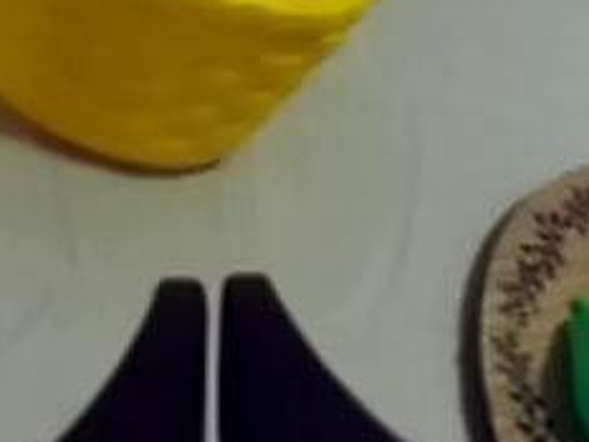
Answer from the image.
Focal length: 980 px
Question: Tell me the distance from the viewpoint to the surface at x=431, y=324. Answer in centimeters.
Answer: 43.7 cm

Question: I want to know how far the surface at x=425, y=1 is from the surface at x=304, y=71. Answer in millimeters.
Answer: 227 mm

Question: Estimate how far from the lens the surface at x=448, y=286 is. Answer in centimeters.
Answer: 45.7 cm

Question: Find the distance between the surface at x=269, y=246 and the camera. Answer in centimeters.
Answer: 43.6 cm

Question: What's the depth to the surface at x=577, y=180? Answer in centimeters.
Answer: 51.6 cm

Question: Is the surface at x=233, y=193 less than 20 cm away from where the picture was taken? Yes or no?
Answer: No

